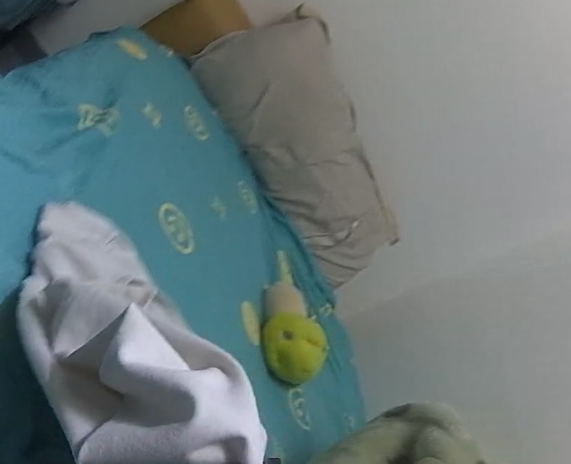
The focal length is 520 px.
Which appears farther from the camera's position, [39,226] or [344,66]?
[344,66]

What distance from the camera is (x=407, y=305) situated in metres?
1.623

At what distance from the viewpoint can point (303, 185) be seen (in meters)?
1.226

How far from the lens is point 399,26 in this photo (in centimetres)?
128.3

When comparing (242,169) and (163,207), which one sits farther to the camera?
(242,169)

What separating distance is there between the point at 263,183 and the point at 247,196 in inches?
4.99

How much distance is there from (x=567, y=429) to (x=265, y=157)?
938 millimetres

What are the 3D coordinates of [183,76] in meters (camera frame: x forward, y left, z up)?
(1.084, 0.215, 0.348)

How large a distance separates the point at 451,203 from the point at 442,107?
0.304 metres

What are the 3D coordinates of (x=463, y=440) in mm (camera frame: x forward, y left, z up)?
(570, -224, -246)

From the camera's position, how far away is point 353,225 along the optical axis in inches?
51.45

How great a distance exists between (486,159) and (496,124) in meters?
0.114

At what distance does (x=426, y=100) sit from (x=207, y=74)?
23.92 inches

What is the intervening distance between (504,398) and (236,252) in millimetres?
778

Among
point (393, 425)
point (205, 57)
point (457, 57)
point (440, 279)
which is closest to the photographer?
point (393, 425)

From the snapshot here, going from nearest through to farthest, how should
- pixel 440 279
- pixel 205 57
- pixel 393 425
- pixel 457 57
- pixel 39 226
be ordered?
pixel 39 226
pixel 393 425
pixel 205 57
pixel 457 57
pixel 440 279

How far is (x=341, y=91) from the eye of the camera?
4.171 ft

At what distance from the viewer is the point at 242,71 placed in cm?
114.0

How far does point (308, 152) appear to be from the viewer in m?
1.211

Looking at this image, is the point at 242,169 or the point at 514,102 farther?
the point at 514,102

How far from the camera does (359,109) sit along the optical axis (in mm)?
1385

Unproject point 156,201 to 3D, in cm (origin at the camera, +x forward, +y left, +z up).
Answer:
(68.4, 17.2, 4.4)

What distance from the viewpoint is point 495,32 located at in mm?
1285
